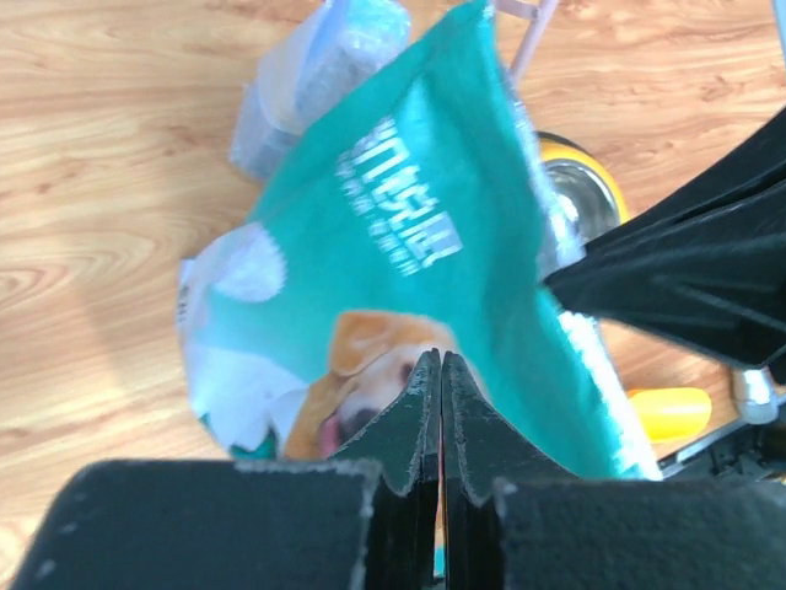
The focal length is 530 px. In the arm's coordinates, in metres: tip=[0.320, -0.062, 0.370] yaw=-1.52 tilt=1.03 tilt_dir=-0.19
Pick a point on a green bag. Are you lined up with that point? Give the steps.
Green bag: pixel (377, 267)
Spot straight below the gripper: (372, 357)
Error right in the image ≈ 0.001 m
Error up in the image ≈ 0.039 m
Image right, in the arm's axes = (cos(yaw), sin(yaw)) = (cos(-1.52), sin(-1.52)) = (0.051, -0.999)
Image up, in the arm's axes = (-sin(yaw), cos(yaw)) = (0.999, 0.051)
Move = error right · image right + error up · image up = 0.001 · (0.051, -0.999) + 0.039 · (0.999, 0.051) = (0.039, 0.001) m
Goal = tip + move = (0.320, -0.062) + (0.039, 0.001) = (0.359, -0.061) m
Length of the move = √(0.039² + 0.001²) = 0.039 m
Lined up (within 0.02 m)? 0.039 ≥ 0.02, so no
